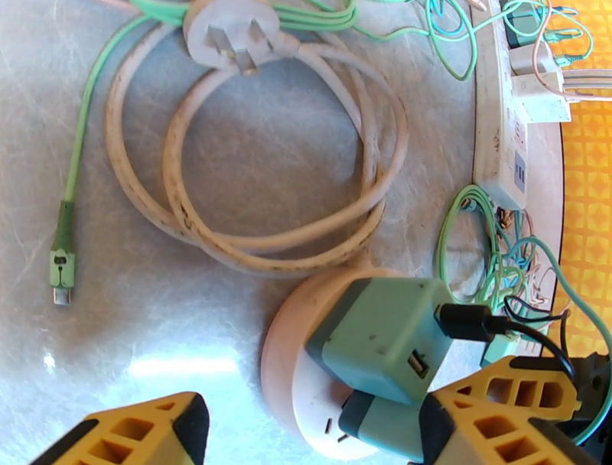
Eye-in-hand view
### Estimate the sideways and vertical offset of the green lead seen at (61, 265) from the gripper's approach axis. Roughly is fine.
Left by 92 mm; up by 37 mm.

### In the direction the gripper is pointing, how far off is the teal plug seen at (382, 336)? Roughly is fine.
Around 16 mm.

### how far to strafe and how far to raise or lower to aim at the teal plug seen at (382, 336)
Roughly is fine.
Right by 21 mm; up by 13 mm.

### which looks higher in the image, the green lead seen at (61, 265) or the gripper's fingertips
The green lead seen at (61, 265).

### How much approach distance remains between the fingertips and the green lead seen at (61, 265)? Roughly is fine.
Around 19 mm.

